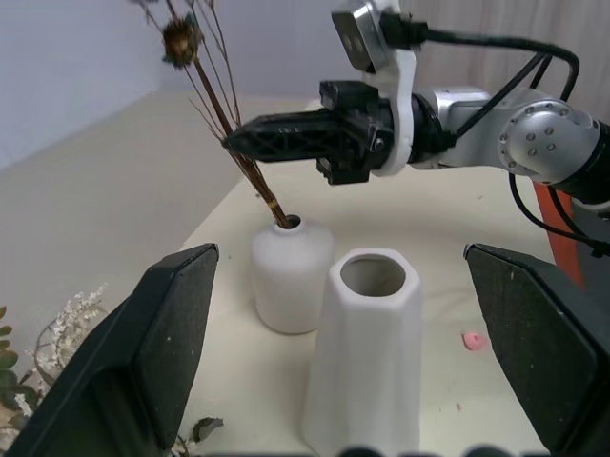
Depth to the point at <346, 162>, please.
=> 26 centimetres
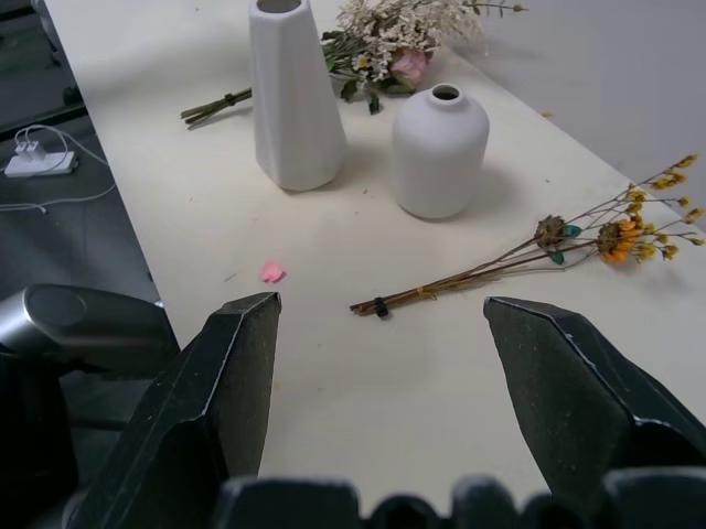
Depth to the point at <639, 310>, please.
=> 31 centimetres
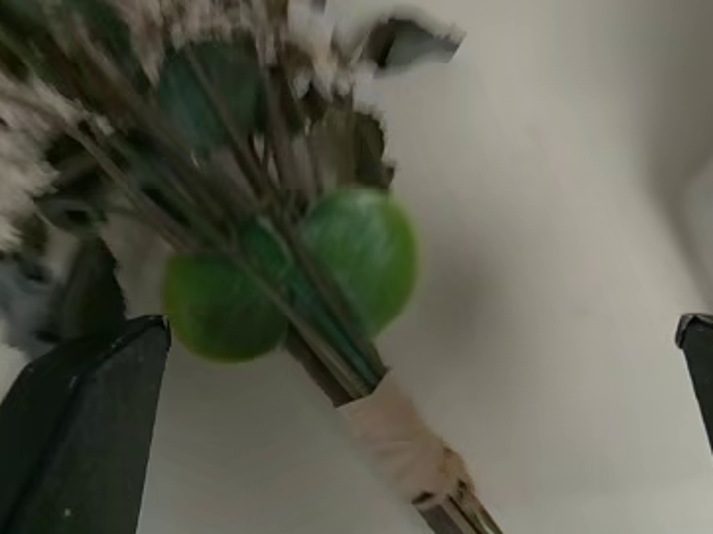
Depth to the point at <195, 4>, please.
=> 12 centimetres
